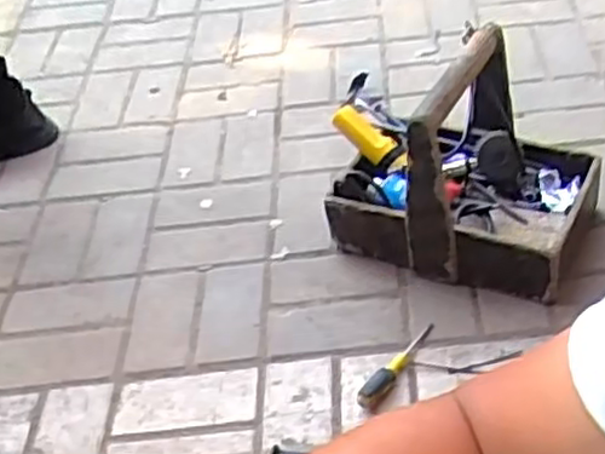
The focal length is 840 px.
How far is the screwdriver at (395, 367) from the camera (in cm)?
111.2
